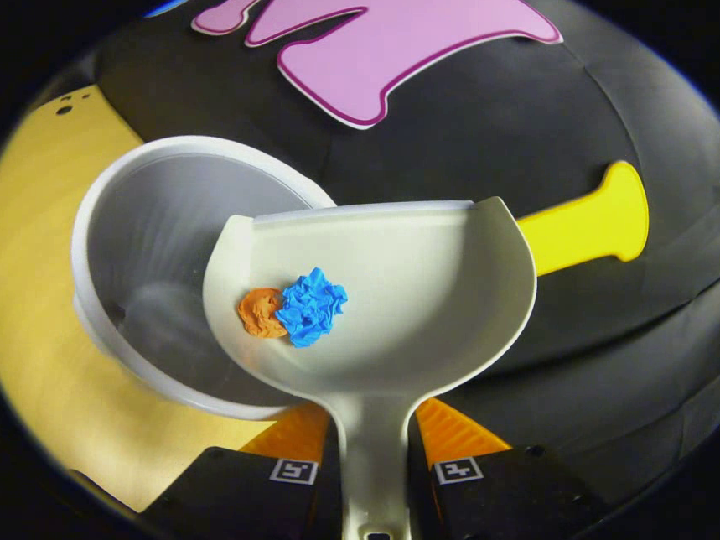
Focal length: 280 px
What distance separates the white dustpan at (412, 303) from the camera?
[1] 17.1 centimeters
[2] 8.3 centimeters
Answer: [1] 17.1 centimeters
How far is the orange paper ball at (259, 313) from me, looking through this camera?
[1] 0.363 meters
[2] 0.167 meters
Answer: [2] 0.167 meters
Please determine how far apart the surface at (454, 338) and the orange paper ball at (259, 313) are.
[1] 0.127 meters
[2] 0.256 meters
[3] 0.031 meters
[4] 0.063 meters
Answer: [1] 0.127 meters
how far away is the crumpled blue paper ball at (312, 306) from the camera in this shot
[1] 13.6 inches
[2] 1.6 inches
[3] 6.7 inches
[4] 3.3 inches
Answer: [3] 6.7 inches
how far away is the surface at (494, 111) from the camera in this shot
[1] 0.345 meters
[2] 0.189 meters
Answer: [2] 0.189 meters
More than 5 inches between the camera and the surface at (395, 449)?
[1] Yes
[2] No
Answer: [2] No
